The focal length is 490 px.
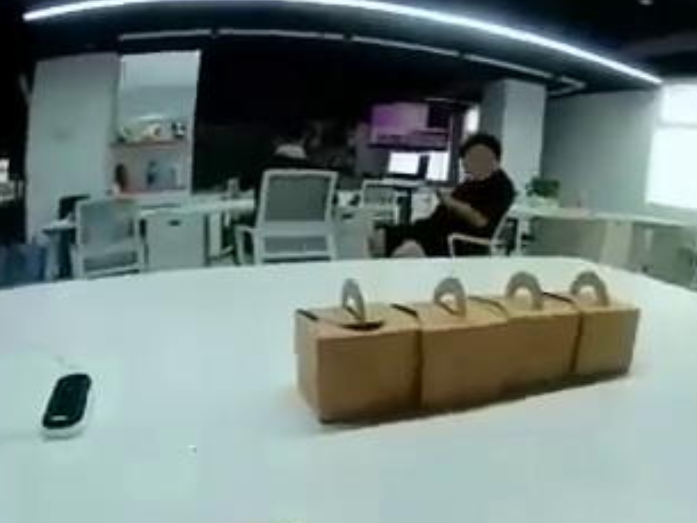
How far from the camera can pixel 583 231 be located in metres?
4.100

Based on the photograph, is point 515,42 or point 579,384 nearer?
point 579,384

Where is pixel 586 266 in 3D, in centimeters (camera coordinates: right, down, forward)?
(65.1, 0.3, 121.9)

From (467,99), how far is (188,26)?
11.737ft

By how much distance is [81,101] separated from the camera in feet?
14.490

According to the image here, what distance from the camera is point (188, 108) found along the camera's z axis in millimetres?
3813

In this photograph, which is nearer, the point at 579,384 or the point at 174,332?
the point at 579,384

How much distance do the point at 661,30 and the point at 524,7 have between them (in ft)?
4.331

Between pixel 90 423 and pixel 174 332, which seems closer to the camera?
pixel 90 423

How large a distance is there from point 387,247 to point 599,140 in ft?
13.759

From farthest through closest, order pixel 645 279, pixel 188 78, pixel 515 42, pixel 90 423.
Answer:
1. pixel 515 42
2. pixel 188 78
3. pixel 645 279
4. pixel 90 423

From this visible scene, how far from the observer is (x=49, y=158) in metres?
4.358

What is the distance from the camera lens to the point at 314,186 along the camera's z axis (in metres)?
2.753

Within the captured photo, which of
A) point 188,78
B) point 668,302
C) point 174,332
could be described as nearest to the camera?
point 174,332

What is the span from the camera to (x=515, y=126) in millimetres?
5816

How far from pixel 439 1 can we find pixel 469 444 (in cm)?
417.9

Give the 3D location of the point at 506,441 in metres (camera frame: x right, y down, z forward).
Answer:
(0.132, 0.154, 0.376)

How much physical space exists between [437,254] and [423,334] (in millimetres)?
2260

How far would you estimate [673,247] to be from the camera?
398.5 centimetres

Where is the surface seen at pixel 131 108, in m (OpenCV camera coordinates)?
(-1.868, -1.298, 3.641)

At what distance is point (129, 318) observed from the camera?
0.738 meters

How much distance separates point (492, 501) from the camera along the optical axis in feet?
0.979

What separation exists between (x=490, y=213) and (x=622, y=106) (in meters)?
3.956
